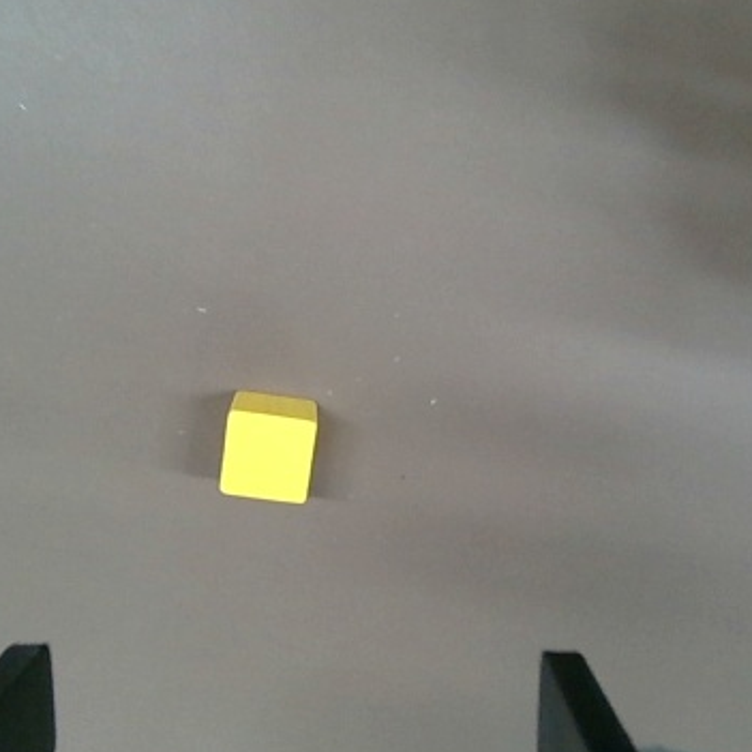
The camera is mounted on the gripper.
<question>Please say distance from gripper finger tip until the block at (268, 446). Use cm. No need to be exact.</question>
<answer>30 cm</answer>
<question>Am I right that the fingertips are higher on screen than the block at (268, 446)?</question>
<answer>no</answer>
